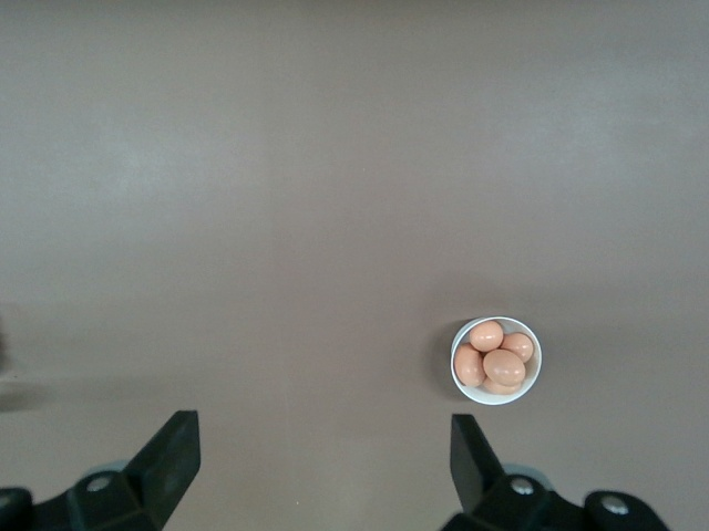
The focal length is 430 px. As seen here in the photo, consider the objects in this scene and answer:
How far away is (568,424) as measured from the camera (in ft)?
2.009

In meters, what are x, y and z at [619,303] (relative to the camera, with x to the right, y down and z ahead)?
(0.364, 0.051, 0.590)

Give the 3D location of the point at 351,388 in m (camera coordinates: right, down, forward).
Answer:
(-0.008, 0.169, 0.596)

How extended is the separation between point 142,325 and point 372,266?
0.320 metres

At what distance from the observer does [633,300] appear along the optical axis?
1.936ft

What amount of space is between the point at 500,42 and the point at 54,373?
73.4 centimetres

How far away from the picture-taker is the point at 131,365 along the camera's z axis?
0.582 metres

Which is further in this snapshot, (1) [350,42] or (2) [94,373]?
(2) [94,373]

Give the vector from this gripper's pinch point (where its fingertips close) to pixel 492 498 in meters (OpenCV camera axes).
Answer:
(0.043, -0.004, -0.062)

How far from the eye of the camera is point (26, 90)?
52.8 cm

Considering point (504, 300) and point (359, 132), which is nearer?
point (359, 132)

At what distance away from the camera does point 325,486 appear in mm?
614

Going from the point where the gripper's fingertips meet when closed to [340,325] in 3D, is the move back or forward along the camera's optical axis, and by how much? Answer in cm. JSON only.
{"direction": "forward", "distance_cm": 41.9}

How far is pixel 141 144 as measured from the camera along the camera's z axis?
1.776ft

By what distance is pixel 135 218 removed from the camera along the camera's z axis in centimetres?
55.4

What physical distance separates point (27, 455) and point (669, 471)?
92.2 centimetres

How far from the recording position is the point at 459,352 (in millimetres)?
564

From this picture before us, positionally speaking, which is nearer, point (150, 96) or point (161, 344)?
point (150, 96)

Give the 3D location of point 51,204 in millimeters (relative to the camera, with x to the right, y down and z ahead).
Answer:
(-395, -82, 548)

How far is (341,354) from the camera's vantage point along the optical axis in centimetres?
58.9

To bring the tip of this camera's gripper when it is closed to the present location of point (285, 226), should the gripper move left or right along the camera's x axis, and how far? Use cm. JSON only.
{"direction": "left", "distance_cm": 8.3}

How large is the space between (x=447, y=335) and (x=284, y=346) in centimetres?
22.3

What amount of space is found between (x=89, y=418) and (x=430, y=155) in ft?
1.929

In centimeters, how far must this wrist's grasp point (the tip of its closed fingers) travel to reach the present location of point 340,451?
48.9

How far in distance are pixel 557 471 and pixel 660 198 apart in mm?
412
